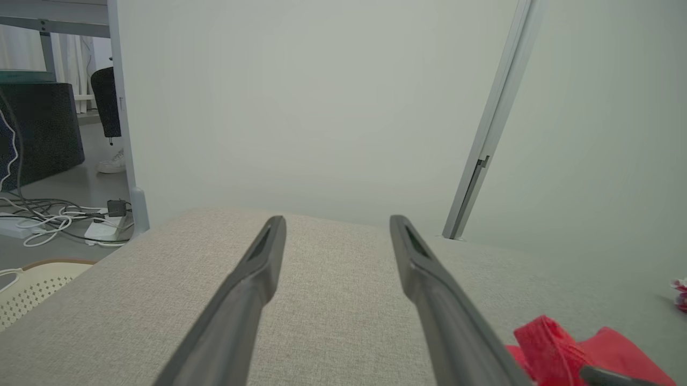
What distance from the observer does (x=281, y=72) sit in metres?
0.663

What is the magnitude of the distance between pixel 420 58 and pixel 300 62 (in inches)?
11.61

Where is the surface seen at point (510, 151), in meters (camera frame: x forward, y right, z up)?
(0.719, 0.463, 0.096)

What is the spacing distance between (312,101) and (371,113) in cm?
15.9

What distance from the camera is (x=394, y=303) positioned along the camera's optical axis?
0.307 metres

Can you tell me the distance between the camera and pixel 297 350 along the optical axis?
23.8cm

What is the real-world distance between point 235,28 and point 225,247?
0.540 m

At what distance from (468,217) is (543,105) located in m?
0.360

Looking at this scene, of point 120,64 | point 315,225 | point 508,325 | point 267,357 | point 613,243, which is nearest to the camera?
point 267,357

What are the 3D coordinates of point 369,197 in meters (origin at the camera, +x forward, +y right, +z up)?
(0.775, 0.081, -0.030)

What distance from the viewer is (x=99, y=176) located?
1643 millimetres

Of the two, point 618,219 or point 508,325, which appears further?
point 618,219

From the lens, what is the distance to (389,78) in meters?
0.662

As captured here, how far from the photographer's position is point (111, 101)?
4.596ft

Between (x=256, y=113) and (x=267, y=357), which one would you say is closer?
(x=267, y=357)

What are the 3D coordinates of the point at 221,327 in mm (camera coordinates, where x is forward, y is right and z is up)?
(62, -28, -33)

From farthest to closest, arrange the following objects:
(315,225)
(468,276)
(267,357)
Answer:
1. (315,225)
2. (468,276)
3. (267,357)

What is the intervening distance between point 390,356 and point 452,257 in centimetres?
23.3

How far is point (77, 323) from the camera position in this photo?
0.234m

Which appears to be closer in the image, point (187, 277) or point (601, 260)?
point (187, 277)

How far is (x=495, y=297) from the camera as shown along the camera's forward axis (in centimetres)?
34.0

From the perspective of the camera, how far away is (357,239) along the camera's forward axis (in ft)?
1.457

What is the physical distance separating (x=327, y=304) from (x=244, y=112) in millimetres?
577
